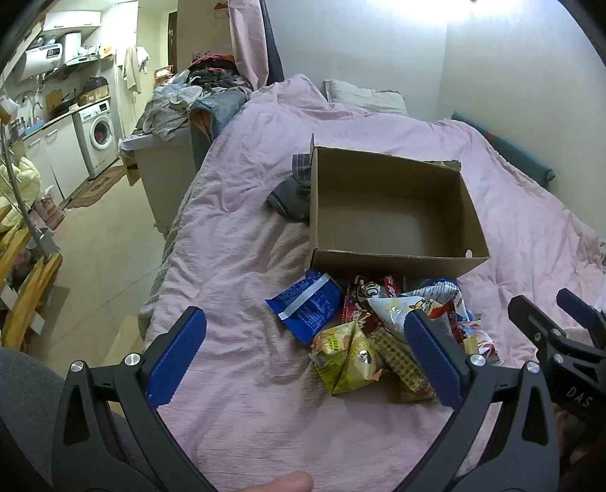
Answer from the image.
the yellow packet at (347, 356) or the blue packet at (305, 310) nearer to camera The yellow packet.
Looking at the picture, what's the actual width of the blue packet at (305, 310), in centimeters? 8.3 centimeters.
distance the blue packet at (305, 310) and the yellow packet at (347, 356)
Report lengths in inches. 3.4 inches.
